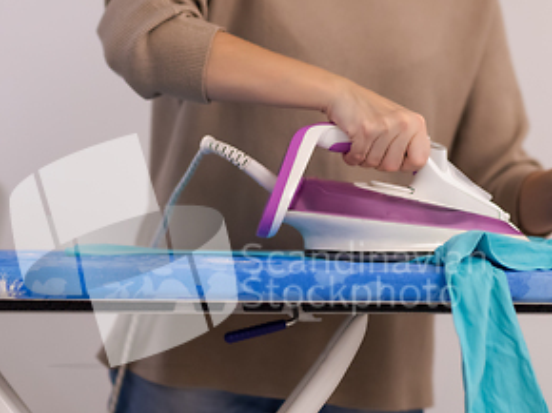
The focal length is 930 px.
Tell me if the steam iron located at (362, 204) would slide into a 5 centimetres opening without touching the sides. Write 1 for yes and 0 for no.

0

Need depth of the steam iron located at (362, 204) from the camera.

96.3 centimetres or so.

